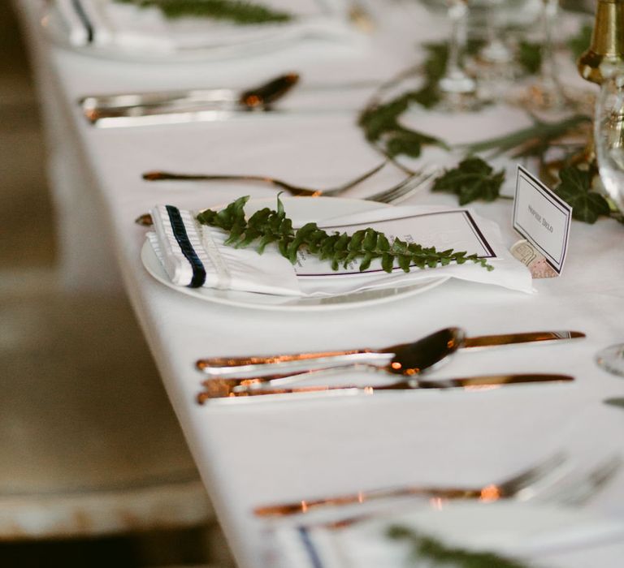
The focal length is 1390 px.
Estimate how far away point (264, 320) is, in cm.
97.7
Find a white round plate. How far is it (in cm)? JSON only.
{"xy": [284, 302], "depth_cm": 97.4}
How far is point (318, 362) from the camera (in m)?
0.92
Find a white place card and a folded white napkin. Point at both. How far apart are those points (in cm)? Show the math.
White place card: at (542, 218), depth: about 104.7 cm
Folded white napkin: at (317, 277), depth: about 99.1 cm
Offset across the image: about 17.5 cm
Depth offset = 104.7 - 99.1 = 5.6 cm
Total distance = sqrt(offset across the image^2 + depth offset^2) = sqrt(17.5^2 + 5.6^2) = 18.4 cm
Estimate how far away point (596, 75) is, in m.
1.16
